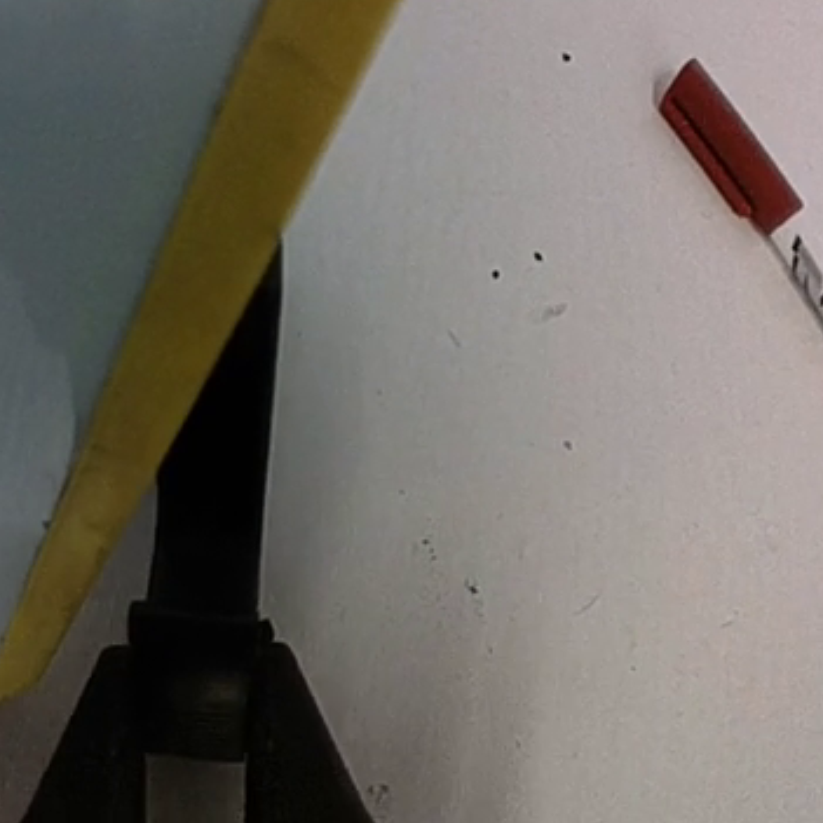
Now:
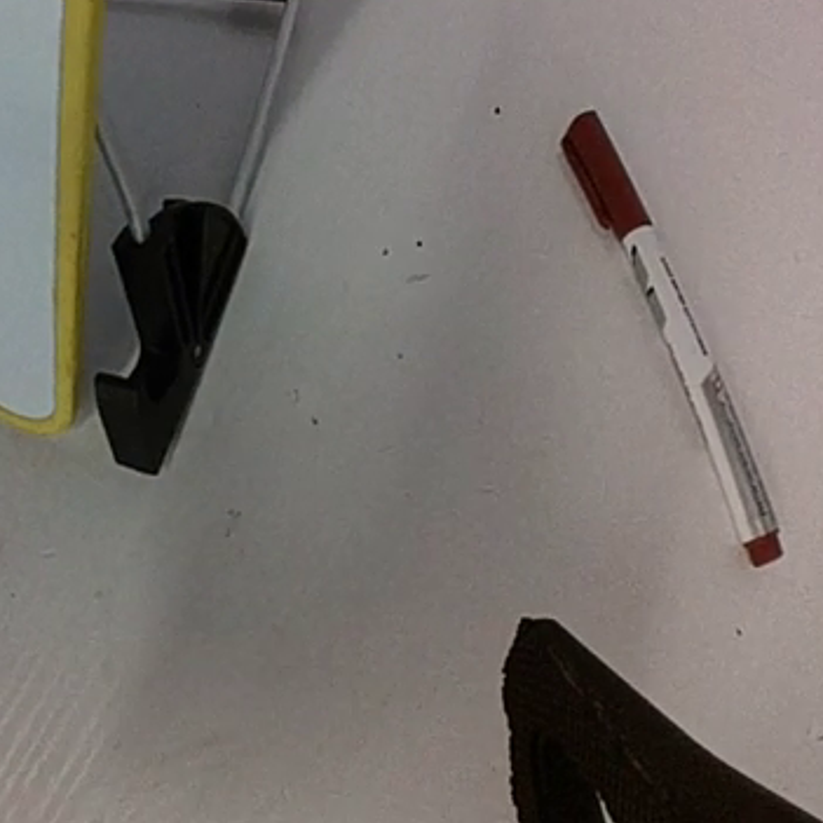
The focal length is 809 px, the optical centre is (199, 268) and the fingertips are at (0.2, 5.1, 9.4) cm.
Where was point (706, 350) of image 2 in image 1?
out of view
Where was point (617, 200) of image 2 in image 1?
[760, 181]
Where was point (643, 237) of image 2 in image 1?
[803, 225]
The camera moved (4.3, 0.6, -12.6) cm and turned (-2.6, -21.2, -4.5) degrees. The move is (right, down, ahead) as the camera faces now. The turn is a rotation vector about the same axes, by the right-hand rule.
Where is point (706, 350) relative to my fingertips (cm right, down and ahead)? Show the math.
Same point in image 1: out of view, so can't triangulate
Depth by eye ≈ 19.1 cm
Right of the camera ≈ 13.9 cm
Down from the camera ≈ 2.2 cm
From the fingertips = (right, down, depth) - fingertips = (13.9, 2.2, 19.1) - (0.2, 5.1, 9.4) = (13.7, -2.9, 9.7) cm
Would the fingertips close on that exact spot? no
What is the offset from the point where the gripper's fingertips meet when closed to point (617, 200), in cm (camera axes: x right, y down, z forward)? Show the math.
Same point in image 1: (760, 181)
Lens distortion: too large to triangulate
Depth by eye ≈ 21.5 cm
Right of the camera ≈ 12.3 cm
Down from the camera ≈ -2.0 cm
From the fingertips = (right, down, depth) - fingertips = (12.3, -2.0, 21.5) - (0.2, 5.1, 9.4) = (12.1, -7.1, 12.1) cm
Would the fingertips close on that exact spot? no
